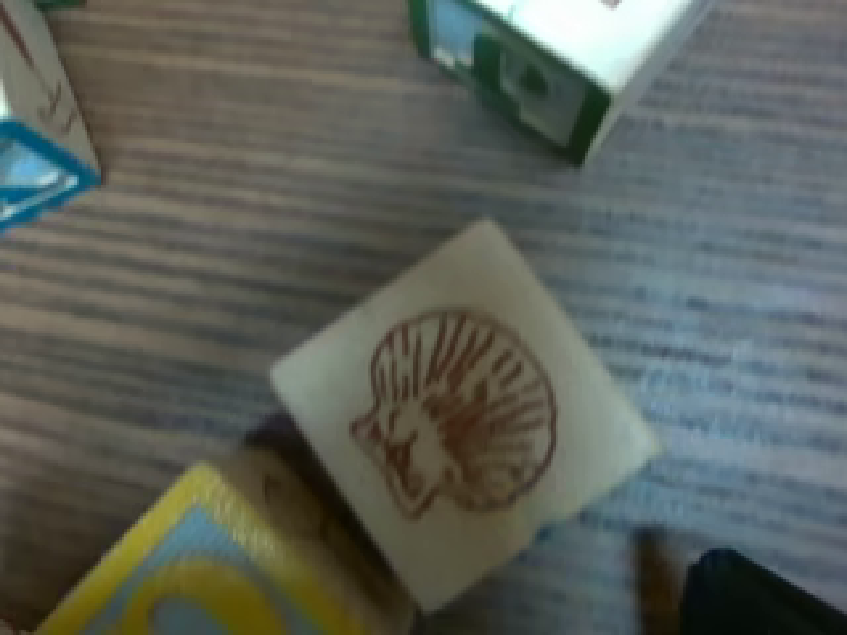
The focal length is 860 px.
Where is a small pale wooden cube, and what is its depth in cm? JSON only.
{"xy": [461, 411], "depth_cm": 8.8}
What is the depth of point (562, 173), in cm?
12.0
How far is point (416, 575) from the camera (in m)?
0.087
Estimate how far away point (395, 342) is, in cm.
9.0
